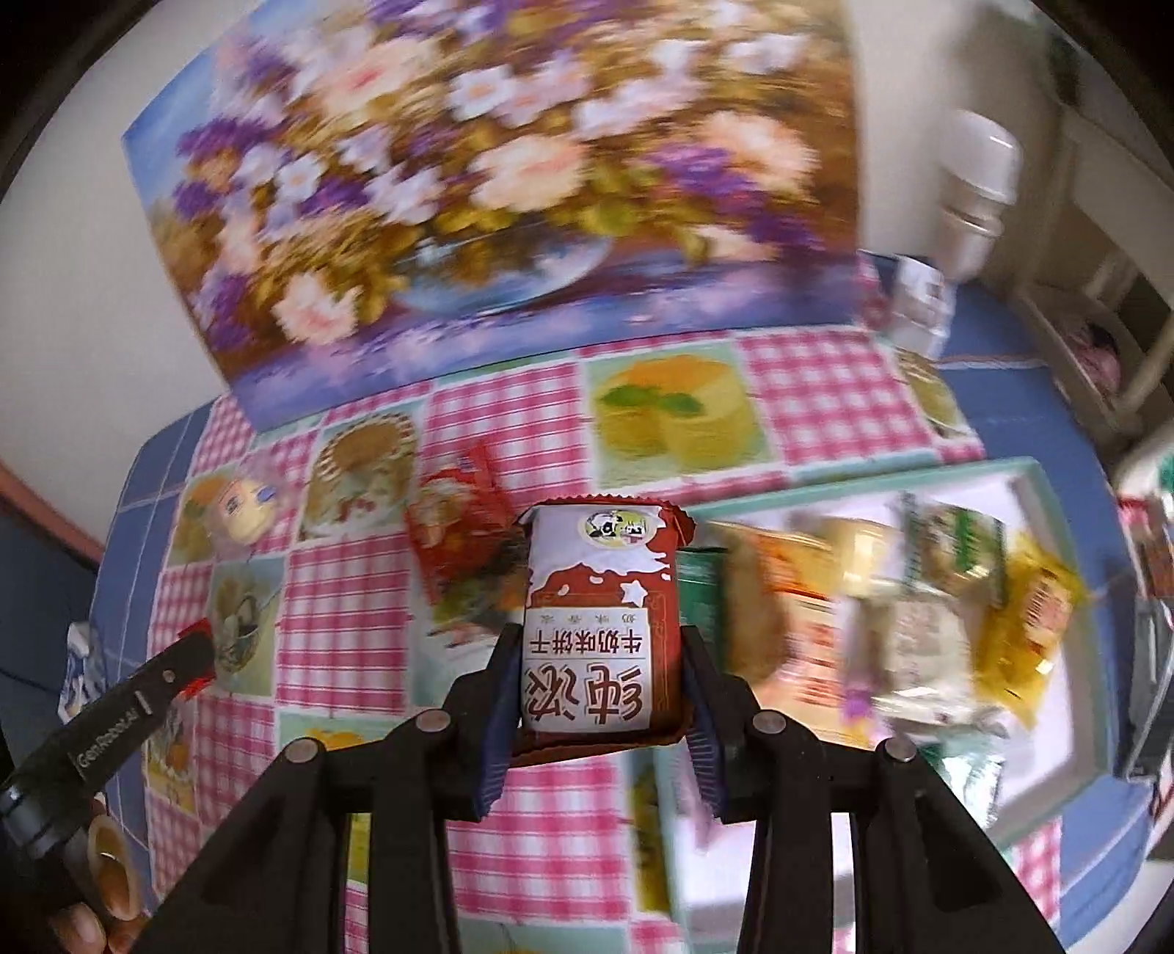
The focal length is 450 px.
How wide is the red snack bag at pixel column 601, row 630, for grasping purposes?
38 mm

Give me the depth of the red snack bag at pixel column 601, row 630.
106 mm

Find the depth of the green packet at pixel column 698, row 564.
221 mm

